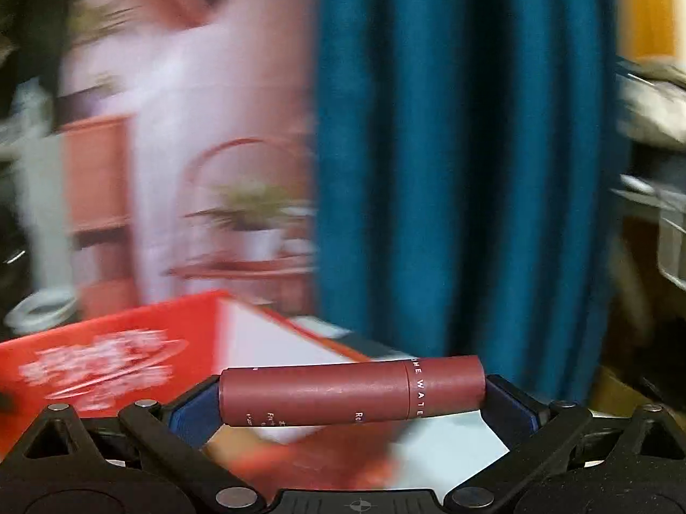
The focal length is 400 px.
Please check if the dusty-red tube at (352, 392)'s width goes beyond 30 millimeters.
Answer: no
